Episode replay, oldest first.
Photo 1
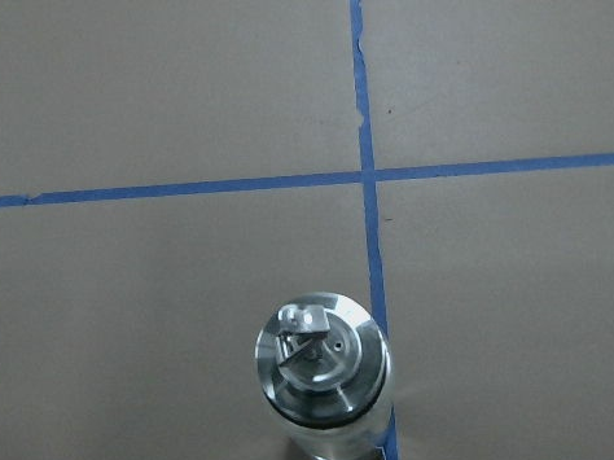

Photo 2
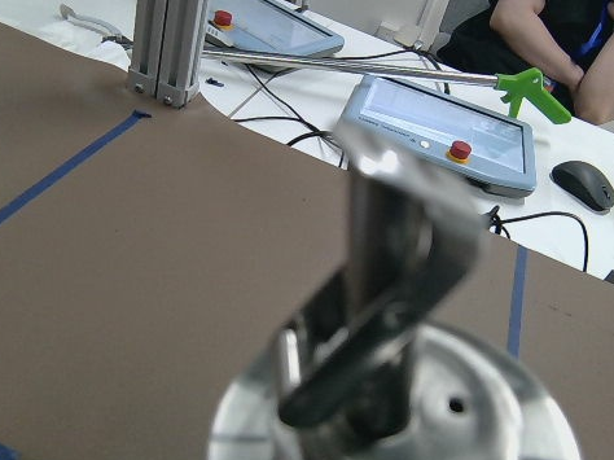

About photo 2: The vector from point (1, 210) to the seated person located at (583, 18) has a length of 151 cm.
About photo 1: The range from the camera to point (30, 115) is 50 cm.
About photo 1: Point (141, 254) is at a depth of 44 cm.
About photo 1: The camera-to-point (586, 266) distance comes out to 41 cm.
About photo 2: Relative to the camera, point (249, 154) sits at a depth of 59 cm.
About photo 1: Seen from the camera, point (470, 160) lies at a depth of 45 cm.
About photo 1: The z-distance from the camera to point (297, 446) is 38 cm.
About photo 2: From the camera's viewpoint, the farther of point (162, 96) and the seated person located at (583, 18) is the seated person located at (583, 18).
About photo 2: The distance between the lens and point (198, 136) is 59 cm.
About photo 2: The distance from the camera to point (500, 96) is 109 cm.
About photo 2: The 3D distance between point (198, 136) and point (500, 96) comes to 70 cm.
